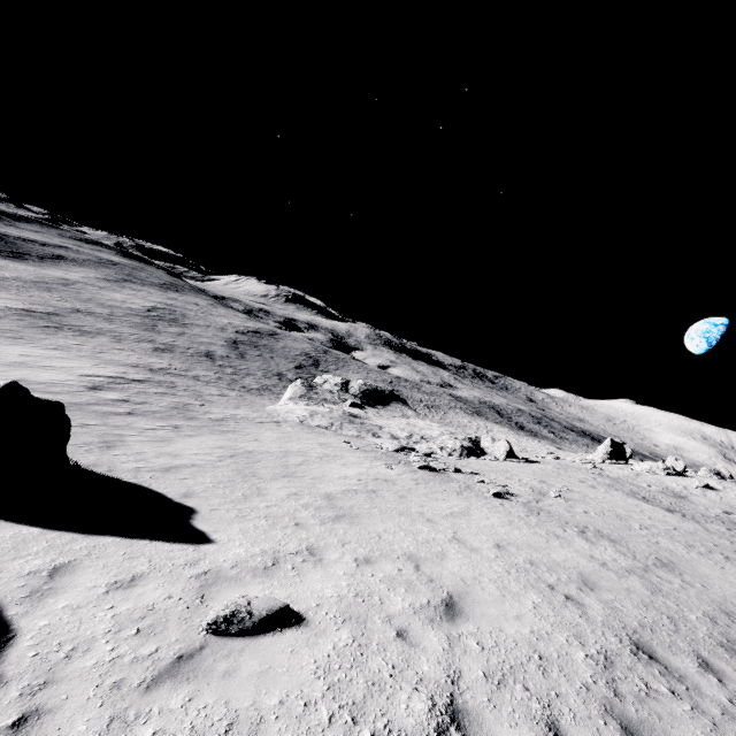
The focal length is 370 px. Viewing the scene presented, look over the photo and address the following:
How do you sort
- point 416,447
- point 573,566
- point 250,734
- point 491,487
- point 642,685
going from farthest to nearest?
point 416,447
point 491,487
point 573,566
point 642,685
point 250,734

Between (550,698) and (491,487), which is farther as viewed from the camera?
(491,487)

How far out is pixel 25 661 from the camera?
12.7ft

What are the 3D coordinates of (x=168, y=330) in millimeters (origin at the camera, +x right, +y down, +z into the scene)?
(-36225, -6786, 66812)

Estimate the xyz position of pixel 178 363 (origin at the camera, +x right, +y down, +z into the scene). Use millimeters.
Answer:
(-24466, -521, 47594)

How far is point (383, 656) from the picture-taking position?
4.79m

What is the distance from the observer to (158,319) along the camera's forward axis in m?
73.1

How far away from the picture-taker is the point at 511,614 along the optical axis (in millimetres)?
6309

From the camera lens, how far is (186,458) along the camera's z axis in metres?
13.2

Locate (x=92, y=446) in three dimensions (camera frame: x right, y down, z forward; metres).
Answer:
(-9.38, 2.68, 12.54)

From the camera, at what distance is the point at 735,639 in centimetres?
705

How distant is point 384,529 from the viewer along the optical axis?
959 centimetres

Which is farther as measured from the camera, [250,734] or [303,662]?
[303,662]

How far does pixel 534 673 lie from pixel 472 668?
2.95 ft

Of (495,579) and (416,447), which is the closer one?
(495,579)

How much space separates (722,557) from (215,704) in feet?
55.3

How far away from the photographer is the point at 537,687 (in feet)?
15.5

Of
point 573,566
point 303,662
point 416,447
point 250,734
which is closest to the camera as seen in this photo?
point 250,734

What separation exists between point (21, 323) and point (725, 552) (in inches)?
2476

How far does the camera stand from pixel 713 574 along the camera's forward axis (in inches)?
420

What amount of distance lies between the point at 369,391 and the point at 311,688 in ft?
161

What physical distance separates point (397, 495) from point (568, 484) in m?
14.3

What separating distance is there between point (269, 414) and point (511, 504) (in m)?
23.2
